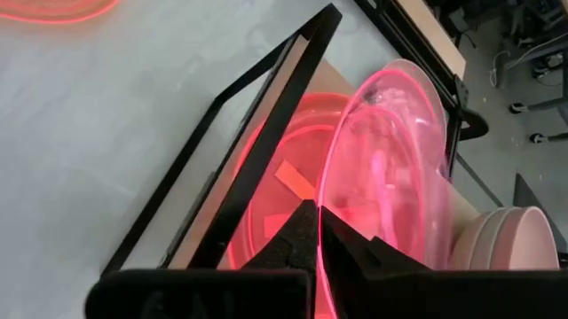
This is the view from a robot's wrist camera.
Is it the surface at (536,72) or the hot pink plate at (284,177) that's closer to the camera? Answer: The hot pink plate at (284,177)
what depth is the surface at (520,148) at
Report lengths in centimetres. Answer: 284 cm
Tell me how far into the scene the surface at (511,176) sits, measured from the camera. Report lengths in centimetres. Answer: 263 cm
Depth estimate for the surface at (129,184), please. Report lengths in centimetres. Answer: 25 cm
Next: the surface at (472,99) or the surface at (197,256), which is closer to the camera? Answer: The surface at (197,256)
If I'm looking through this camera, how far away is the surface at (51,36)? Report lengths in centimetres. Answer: 23 cm
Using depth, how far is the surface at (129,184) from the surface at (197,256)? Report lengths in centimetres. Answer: 18 cm
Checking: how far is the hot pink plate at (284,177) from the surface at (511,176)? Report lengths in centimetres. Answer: 324 cm
